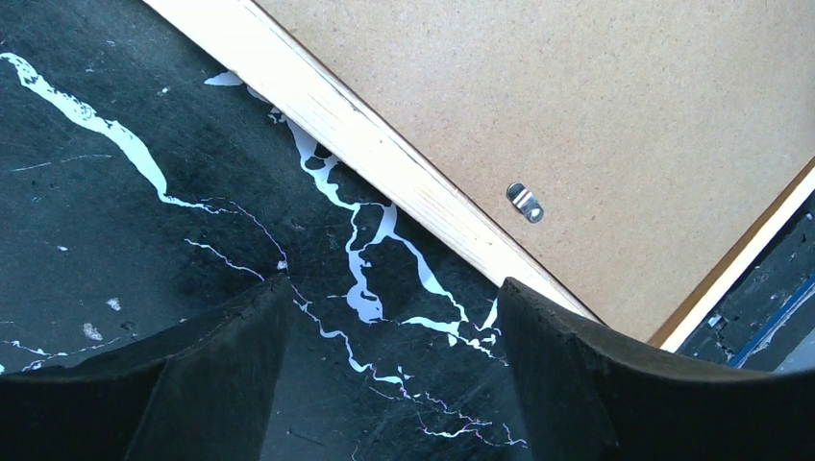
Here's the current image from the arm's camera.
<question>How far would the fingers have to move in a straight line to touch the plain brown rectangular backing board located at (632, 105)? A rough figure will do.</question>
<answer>About 12 cm from the plain brown rectangular backing board located at (632, 105).</answer>
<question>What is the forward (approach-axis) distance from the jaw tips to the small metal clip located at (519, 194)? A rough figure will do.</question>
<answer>Roughly 3 cm.</answer>
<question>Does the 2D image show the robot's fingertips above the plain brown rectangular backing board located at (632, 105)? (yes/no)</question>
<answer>No.</answer>
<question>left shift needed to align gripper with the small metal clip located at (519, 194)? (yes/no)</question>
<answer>no</answer>
